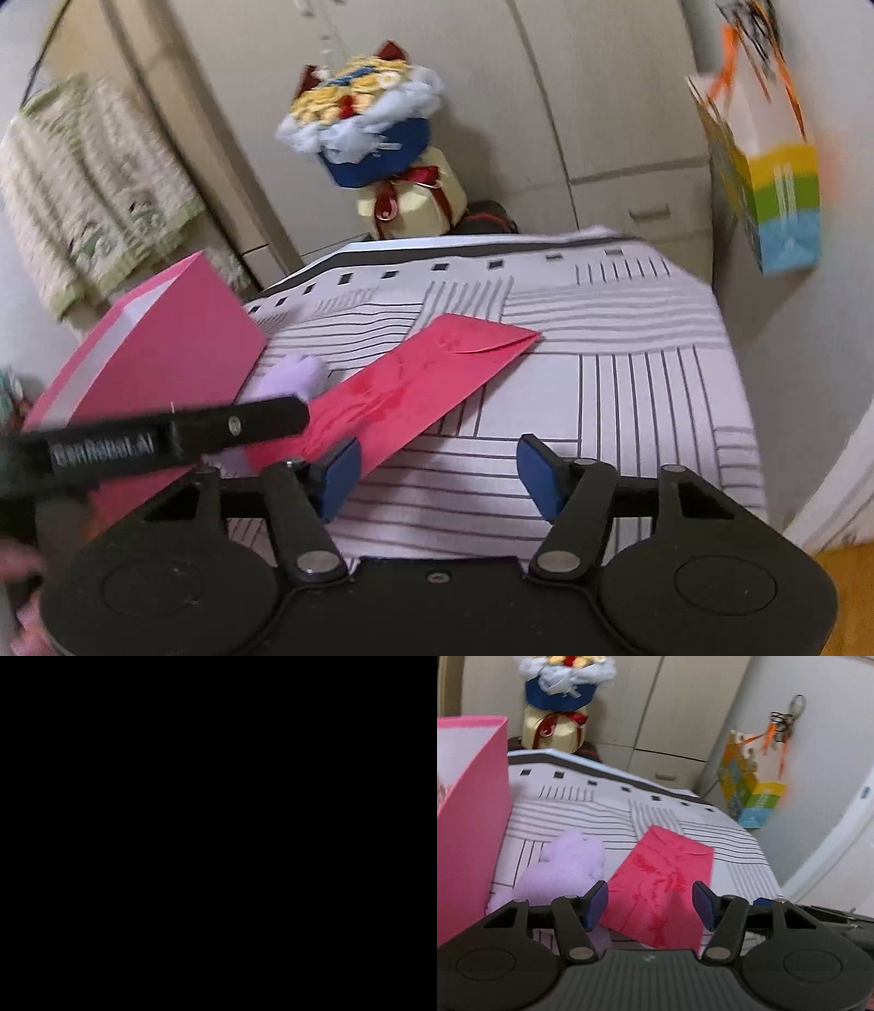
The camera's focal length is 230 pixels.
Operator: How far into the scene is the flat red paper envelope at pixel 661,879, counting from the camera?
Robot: 21.3cm
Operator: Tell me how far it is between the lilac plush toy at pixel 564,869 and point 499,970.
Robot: 13.7cm
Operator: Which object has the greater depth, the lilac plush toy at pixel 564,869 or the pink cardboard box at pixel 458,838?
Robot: the lilac plush toy
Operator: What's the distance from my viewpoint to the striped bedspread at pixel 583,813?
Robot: 28.0cm
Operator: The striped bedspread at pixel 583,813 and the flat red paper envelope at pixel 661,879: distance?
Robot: 13.5cm
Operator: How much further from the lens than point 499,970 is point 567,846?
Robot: 15.2cm
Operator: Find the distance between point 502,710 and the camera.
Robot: 59.9cm
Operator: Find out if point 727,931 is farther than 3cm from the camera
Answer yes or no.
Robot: yes
